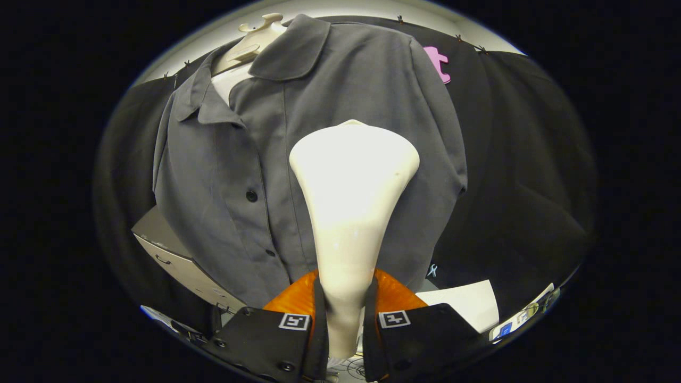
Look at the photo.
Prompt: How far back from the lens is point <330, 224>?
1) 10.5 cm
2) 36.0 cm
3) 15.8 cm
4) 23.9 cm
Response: 1) 10.5 cm

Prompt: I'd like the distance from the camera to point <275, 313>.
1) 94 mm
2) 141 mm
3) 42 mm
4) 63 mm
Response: 4) 63 mm

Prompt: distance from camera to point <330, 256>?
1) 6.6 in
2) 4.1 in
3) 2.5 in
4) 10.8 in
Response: 2) 4.1 in

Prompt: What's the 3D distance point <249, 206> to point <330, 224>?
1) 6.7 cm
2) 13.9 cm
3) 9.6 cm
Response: 2) 13.9 cm

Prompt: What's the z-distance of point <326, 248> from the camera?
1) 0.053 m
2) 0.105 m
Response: 2) 0.105 m

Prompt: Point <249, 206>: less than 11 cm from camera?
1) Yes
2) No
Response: 2) No

